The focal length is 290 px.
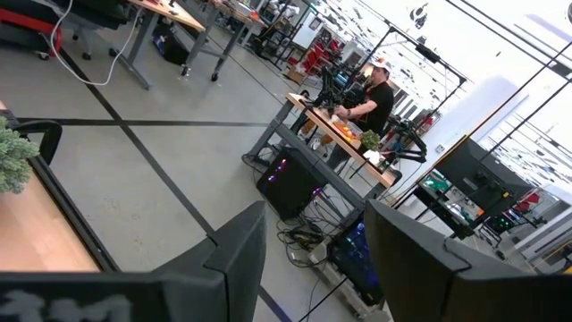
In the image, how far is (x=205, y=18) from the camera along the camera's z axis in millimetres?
3462

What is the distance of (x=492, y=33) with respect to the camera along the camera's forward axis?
3.672 meters

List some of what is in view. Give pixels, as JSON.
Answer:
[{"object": "person", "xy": [380, 89]}]

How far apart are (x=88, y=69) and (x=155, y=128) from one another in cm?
82.0

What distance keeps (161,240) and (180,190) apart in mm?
498

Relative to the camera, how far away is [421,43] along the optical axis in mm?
3829

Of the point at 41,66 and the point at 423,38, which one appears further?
the point at 423,38

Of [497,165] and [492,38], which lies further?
[492,38]

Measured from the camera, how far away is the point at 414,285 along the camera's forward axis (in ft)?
0.232

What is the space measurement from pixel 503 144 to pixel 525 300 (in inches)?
184.78

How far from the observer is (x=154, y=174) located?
6.759 feet

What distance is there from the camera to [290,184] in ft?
8.636

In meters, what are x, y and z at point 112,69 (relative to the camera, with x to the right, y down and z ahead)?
(-1.700, -0.904, 2.775)

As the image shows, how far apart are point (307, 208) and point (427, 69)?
2642mm

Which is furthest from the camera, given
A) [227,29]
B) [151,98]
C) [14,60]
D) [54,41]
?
[227,29]

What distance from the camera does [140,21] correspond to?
312.5 centimetres

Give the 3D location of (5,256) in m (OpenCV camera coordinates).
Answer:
(-0.451, 0.150, 0.458)

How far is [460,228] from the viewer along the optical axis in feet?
7.950
